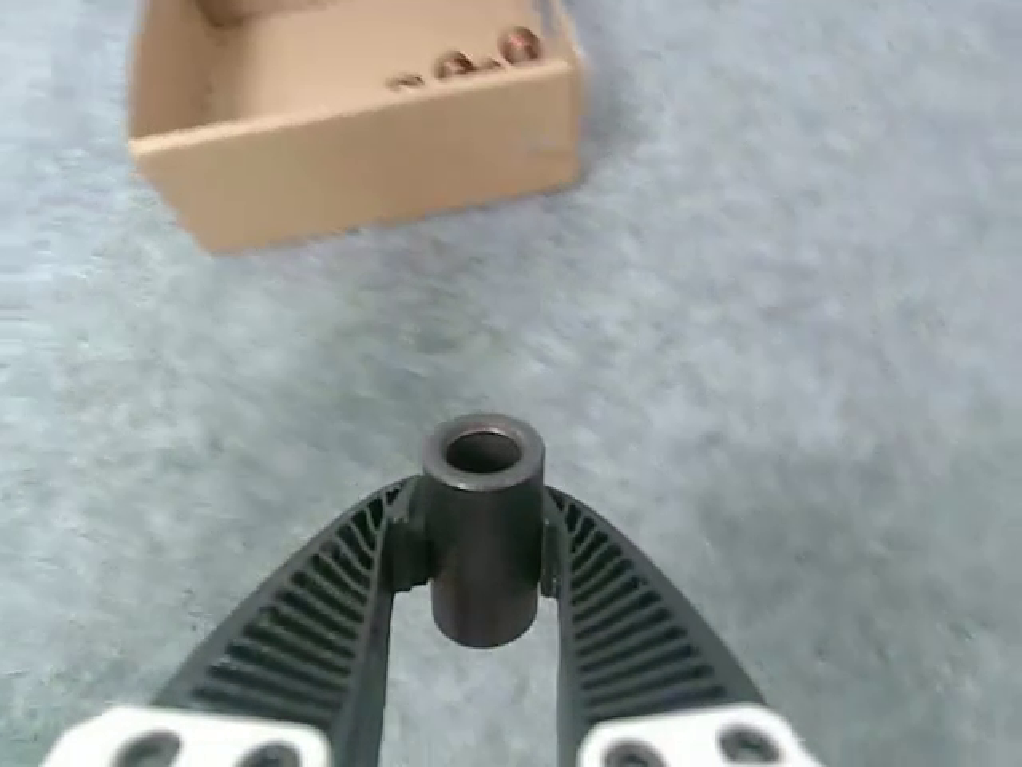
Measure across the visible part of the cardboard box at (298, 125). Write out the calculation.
True size ~ 19.3 cm
Opposite edges: (130, 125), (578, 125)
Size in pixels = 578 - 130 = 448 px
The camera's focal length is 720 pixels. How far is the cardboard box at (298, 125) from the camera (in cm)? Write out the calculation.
Depth = focal length * true size / size in pixels = 720 * 19.3 / 448 = 31.0 cm
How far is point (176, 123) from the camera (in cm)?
35.2
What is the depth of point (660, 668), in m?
0.089
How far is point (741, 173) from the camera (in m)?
0.351
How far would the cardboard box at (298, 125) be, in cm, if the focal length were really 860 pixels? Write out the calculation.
Depth = focal length * true size / size in pixels = 860 * 19.3 / 448 = 37.0 cm
